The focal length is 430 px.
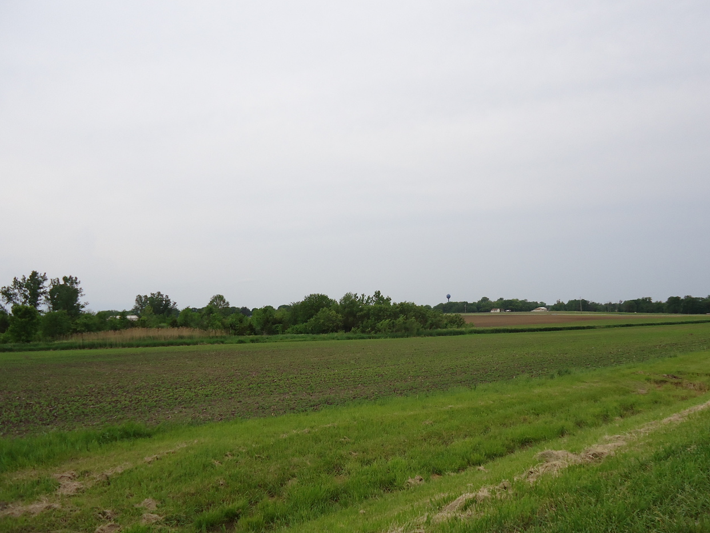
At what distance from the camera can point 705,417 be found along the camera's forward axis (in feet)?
36.3

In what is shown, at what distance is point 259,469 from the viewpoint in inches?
408

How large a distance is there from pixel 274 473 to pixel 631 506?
7.63 metres

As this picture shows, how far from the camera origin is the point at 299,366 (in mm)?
31852

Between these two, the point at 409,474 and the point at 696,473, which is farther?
the point at 409,474

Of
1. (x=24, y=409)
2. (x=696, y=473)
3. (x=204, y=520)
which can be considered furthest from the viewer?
(x=24, y=409)

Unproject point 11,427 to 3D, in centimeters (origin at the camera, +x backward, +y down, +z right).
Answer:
(-1406, 520, -1098)

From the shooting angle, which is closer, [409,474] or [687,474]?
[687,474]

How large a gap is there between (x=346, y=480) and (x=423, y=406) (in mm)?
6638

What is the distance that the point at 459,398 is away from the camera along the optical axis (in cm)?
1729

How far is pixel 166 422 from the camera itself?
1465 cm

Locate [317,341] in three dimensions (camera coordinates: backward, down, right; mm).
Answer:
(-72482, 12845, -6215)

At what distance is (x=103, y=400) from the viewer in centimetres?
1887

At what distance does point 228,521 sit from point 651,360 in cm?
3036

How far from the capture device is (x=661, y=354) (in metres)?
32.3

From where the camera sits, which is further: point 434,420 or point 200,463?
point 434,420

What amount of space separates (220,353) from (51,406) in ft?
92.3

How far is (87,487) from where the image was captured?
9187 mm

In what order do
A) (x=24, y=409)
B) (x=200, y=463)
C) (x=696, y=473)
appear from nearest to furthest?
(x=696, y=473), (x=200, y=463), (x=24, y=409)

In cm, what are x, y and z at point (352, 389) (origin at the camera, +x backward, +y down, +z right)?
(-2119, 620, -7)

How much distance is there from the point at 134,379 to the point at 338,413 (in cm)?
1625

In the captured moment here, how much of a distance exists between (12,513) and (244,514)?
13.7 ft

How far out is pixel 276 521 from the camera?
8593 mm
